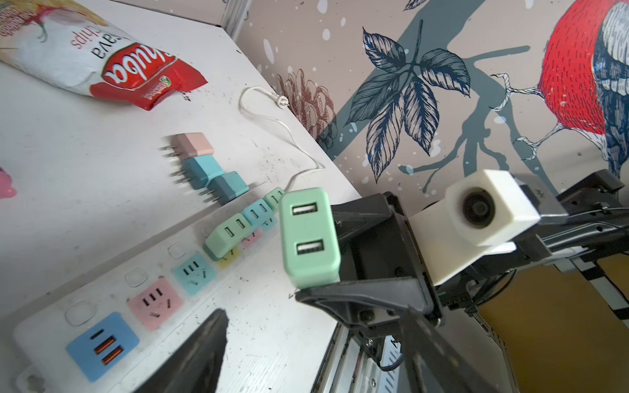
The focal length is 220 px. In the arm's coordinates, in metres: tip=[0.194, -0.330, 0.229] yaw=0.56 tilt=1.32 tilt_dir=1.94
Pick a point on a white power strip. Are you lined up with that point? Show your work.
White power strip: at (109, 295)
Spot straight below the gripper: (177, 382)
Error right in the image ≈ -0.084 m
Error up in the image ≈ 0.049 m
Image right, in the arm's axes = (cos(yaw), sin(yaw)) = (cos(0.56), sin(0.56)) = (0.847, 0.531)
Image up, in the arm's axes = (-sin(yaw), cos(yaw)) = (-0.531, 0.847)
Move = error right × image right + error up × image up = -0.084 × (0.847, 0.531) + 0.049 × (-0.531, 0.847) = (-0.097, -0.003) m
Goal = tip + move = (0.194, -0.330) + (-0.097, -0.003) = (0.097, -0.333) m
Distance to move = √((-0.097)² + (-0.003)²) = 0.097 m
Lined up (within 0.02 m)? 0.097 ≥ 0.02, so no
